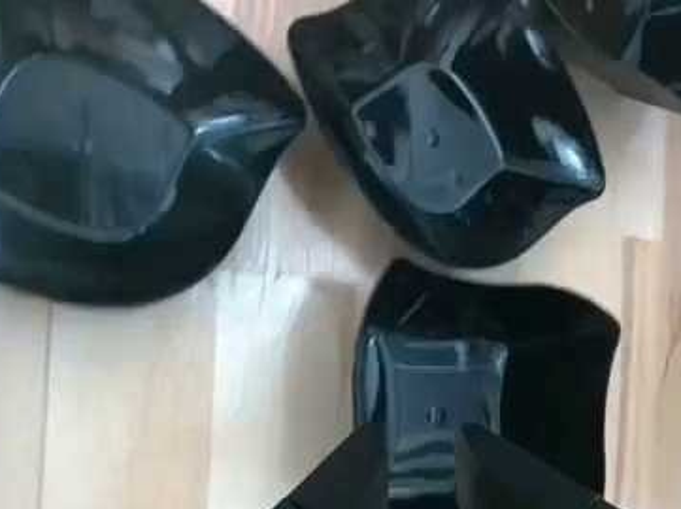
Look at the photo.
Find the left/right offset of the square plate near (487,406) relative to the tips of the gripper. (in centimetres)
Answer:
right: 2.7
What forward distance along the approach axis separates the fingertips from the square plate near (487,406)? (in centimetres)
Answer:
7.7
